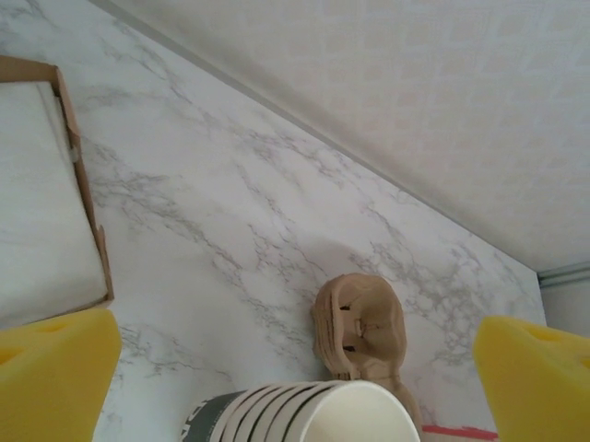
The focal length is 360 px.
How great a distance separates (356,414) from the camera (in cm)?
22.0

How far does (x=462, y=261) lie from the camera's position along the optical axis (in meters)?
0.656

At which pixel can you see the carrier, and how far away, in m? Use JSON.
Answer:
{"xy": [359, 327], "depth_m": 0.425}

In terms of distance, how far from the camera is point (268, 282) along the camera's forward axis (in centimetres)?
41.1

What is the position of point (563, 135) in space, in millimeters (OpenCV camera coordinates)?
(376, -117, 497)

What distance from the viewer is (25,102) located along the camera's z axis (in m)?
0.301

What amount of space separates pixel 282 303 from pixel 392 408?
0.222 meters

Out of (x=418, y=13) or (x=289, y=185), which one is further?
(x=289, y=185)

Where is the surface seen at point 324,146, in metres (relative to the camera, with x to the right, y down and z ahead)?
(0.047, -0.111, 0.550)

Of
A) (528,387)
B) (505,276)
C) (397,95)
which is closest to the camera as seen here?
(528,387)

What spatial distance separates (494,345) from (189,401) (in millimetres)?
305

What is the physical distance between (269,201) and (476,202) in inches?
16.72

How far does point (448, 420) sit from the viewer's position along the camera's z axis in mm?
496

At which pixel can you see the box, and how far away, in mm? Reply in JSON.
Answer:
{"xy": [88, 194], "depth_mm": 312}

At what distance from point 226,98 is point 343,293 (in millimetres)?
289

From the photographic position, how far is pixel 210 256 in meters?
0.383

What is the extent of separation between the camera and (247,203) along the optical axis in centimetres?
43.2

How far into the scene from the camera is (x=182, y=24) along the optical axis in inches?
17.78

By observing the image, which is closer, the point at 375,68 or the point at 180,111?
the point at 180,111
